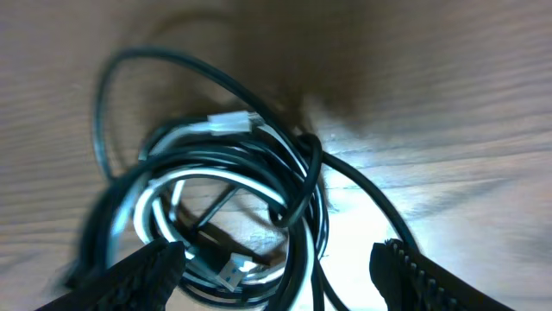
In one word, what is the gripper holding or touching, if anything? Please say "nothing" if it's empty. Cable
How much is the distance from the point at [229, 123] to the point at [523, 45]? [centimetres] around 13.9 cm
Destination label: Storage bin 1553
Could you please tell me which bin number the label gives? Bin 1553
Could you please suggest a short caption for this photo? Coiled cable on a wooden surface
Does the point at [523, 45] fall at a range of less than 29 cm from the camera? True or false? true
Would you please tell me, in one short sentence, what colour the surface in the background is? The surface in the background is brown.
